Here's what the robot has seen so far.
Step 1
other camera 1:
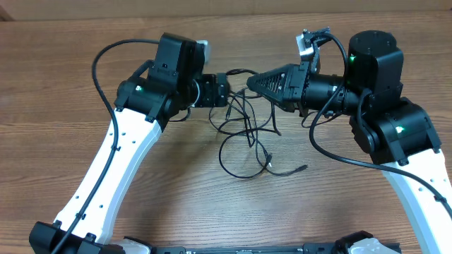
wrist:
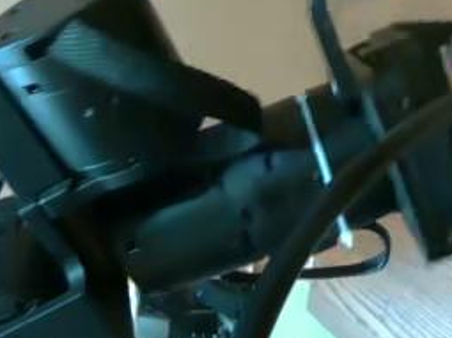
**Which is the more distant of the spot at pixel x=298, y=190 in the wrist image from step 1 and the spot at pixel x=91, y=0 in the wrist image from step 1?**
Probably the spot at pixel x=298, y=190 in the wrist image from step 1.

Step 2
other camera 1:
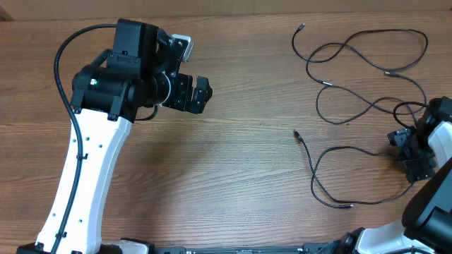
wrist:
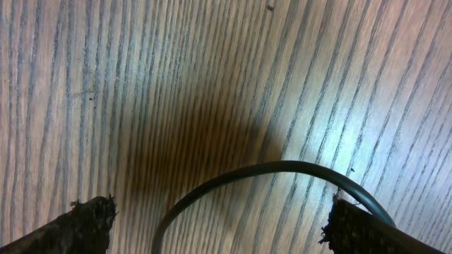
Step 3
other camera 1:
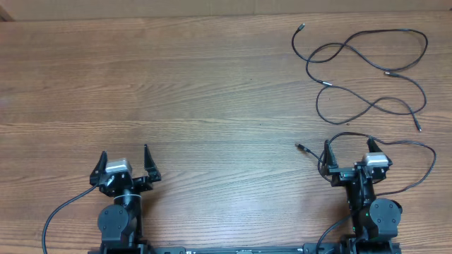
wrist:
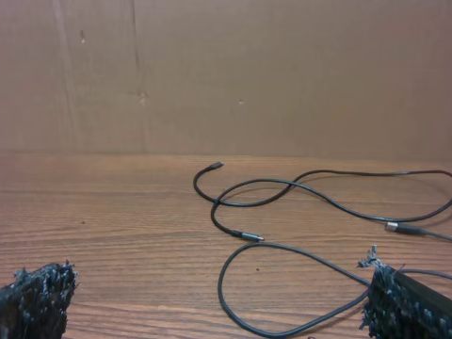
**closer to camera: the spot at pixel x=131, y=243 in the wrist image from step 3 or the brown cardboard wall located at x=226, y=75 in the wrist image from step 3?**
Looks like the spot at pixel x=131, y=243 in the wrist image from step 3.

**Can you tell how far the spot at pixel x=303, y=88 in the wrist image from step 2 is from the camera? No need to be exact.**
About 0.11 m.

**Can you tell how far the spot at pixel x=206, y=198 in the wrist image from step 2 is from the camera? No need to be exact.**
I'd estimate 0.12 m.

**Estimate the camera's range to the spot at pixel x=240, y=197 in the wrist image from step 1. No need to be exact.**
0.21 m.

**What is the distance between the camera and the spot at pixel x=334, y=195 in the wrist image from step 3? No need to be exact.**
I'd estimate 0.50 m.

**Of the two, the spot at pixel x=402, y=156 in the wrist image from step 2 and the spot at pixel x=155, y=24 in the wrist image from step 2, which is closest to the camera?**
Pretty sure it's the spot at pixel x=155, y=24 in the wrist image from step 2.

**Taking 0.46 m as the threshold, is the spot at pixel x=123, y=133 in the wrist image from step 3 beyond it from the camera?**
yes

